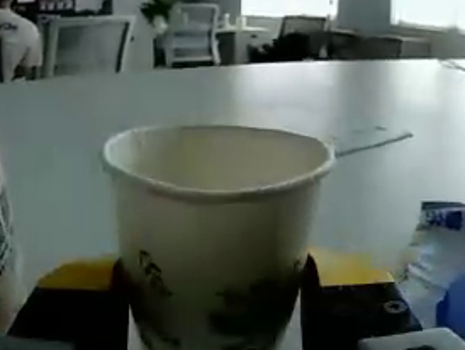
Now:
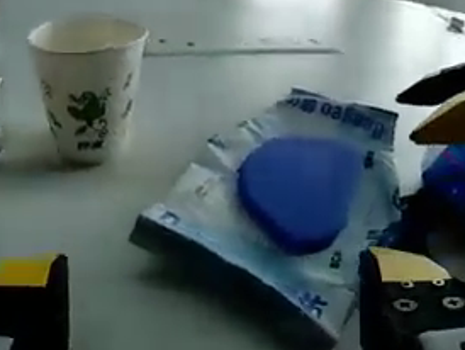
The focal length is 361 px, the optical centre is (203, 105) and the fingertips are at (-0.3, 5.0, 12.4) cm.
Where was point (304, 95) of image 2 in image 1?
[444, 209]
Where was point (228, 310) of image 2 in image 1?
out of view
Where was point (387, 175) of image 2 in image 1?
out of view
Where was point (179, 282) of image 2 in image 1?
out of view
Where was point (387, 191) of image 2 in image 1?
out of view
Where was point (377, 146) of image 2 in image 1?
out of view
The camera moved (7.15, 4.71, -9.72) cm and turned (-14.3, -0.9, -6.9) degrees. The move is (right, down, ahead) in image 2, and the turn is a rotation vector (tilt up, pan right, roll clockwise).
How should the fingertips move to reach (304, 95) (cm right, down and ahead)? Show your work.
In image 1: (444, 209)
Lens distortion: too large to triangulate
Depth by eye: about 30.4 cm
Right of the camera: about 8.8 cm
Down from the camera: about -0.8 cm
Offset = (right, down, depth) - fingertips = (8.8, -0.8, 30.4) - (-0.3, 5.0, 12.4) = (9.1, -5.8, 18.0) cm
Is that point where the fingertips would close? no
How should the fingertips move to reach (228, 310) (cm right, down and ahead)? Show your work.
In image 1: out of view, so can't triangulate
Depth by eye: about 14.5 cm
Right of the camera: about 1.1 cm
Down from the camera: about 9.3 cm
Offset = (right, down, depth) - fingertips = (1.1, 9.3, 14.5) - (-0.3, 5.0, 12.4) = (1.4, 4.3, 2.1) cm
Is that point where the fingertips would close? no
